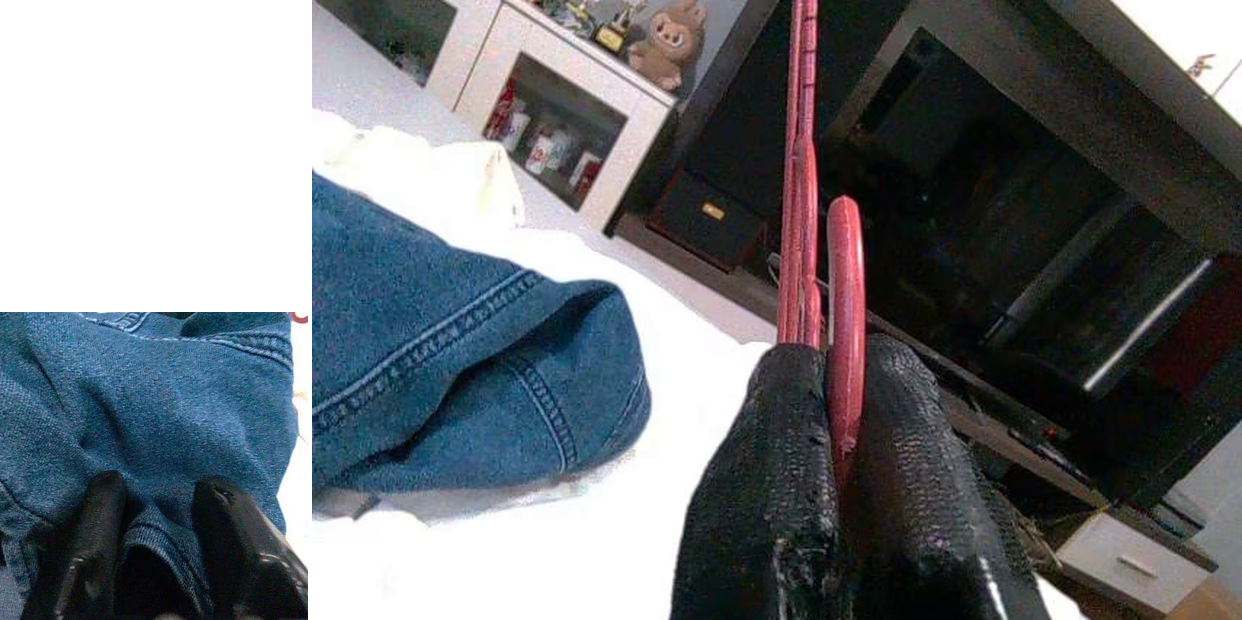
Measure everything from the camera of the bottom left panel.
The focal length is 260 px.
front-most of the point at <29, 567>, the point at <290, 372> - the point at <29, 567>
dist the point at <290, 372> to the jeans at <150, 536> - 10.0 centimeters
the jeans at <150, 536> camera distance - 8.2 centimeters
